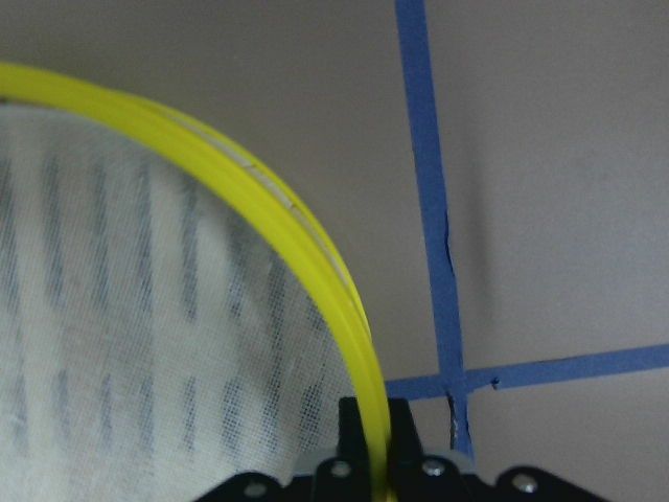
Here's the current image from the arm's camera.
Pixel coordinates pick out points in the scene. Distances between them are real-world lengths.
The estimated distance from the spot at pixel x=296, y=379 to the spot at pixel x=96, y=442 is 8 cm.
The depth of the spot at pixel x=246, y=331 is 17 cm.
Relative to the camera, the spot at pixel x=96, y=442 sits at a depth of 18 cm.
The actual distance between the spot at pixel x=184, y=459 and the spot at pixel x=96, y=294 is close to 7 cm.
